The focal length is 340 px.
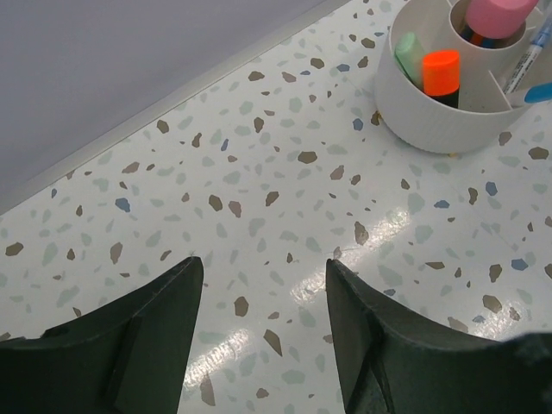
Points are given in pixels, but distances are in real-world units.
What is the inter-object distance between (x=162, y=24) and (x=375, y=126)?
25.9 centimetres

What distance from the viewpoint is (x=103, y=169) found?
38.2 cm

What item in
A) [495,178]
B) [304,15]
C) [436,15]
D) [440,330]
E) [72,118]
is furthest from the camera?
[304,15]

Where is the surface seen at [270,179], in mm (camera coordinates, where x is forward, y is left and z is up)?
(369, 12, 33)

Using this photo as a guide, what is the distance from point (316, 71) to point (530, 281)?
323 millimetres

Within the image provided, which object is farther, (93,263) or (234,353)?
(93,263)

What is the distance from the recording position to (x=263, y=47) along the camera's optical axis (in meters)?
0.430

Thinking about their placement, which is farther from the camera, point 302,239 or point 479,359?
point 302,239

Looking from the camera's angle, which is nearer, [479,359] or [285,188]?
[479,359]

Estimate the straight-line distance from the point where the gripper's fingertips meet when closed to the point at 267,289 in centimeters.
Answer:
19.2

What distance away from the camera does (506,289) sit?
321 millimetres

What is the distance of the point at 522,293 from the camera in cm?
31.9

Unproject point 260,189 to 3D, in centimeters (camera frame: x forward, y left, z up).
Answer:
(36.6, 2.3, 2.2)

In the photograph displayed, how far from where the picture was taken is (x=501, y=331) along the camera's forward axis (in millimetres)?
309

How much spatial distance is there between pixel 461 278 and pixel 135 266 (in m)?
0.328

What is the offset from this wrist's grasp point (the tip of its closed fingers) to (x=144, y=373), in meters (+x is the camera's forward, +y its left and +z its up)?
(-0.064, 0.026, -0.017)

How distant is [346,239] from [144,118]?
0.279 metres

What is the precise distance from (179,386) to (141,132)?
344 millimetres

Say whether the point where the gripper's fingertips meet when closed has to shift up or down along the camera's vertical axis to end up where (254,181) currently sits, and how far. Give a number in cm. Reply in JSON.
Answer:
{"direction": "up", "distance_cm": 5.5}

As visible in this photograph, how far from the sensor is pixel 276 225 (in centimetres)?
35.2

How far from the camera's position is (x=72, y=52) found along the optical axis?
32.5cm

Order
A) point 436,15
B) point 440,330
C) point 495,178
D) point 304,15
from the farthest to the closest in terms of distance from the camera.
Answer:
point 304,15 > point 495,178 > point 436,15 > point 440,330

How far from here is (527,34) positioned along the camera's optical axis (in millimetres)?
302

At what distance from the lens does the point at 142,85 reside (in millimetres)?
403

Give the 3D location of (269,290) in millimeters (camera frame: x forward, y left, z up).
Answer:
(332, 12, -79)

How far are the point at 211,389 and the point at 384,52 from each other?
357 millimetres

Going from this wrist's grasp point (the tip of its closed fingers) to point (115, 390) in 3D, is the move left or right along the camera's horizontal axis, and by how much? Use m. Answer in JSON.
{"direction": "left", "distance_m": 0.027}
